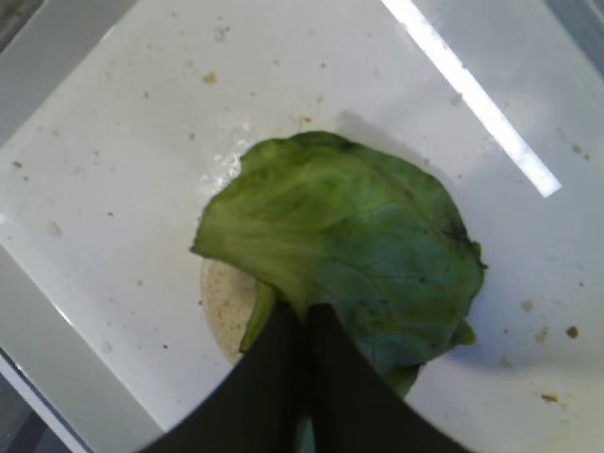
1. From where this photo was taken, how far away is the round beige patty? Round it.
17 centimetres.
